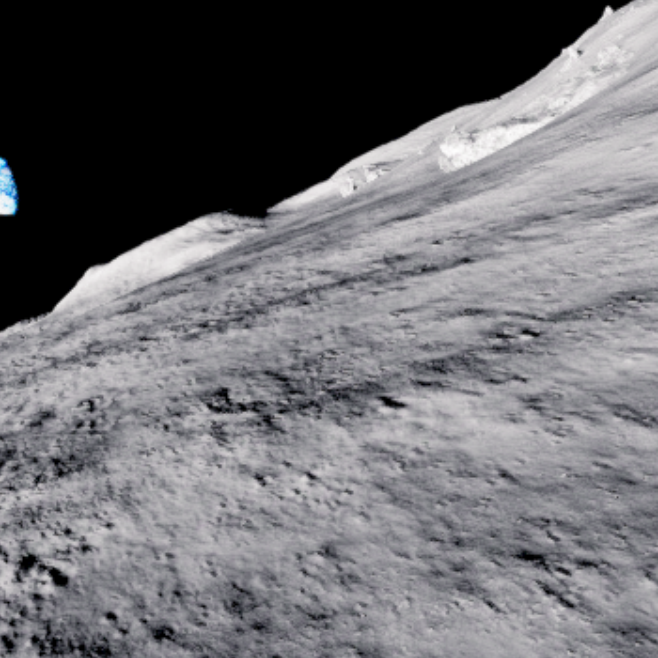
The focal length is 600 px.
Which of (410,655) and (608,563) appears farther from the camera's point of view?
(608,563)

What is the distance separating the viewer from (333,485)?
1611cm

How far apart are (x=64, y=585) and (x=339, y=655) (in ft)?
27.7

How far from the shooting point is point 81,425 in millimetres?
28288

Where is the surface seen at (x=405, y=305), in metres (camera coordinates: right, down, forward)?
(3.44, -1.07, 29.18)

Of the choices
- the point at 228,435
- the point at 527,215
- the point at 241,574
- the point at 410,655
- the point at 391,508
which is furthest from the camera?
the point at 527,215

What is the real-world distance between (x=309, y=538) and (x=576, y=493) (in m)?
5.95

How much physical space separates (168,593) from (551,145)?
52.5 m

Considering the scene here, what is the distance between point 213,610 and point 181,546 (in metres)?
3.03

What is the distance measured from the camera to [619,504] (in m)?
12.7

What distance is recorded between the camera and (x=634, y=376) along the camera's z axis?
1712 cm

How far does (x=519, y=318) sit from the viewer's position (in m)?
23.2

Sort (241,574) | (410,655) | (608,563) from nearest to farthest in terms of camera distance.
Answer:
(410,655)
(608,563)
(241,574)

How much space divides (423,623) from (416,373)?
36.7ft

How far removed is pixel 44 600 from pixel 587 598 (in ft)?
41.6

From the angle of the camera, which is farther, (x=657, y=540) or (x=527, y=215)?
(x=527, y=215)

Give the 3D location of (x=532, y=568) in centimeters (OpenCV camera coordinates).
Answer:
(373, 449, 1161)

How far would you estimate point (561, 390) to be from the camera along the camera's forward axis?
17.6 m

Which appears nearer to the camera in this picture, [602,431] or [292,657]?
[292,657]

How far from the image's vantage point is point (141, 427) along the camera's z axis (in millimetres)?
24957

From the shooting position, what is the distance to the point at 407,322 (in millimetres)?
26798

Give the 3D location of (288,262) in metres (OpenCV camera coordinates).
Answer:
(-4.02, -6.09, 55.59)

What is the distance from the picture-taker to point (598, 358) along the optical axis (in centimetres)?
1867
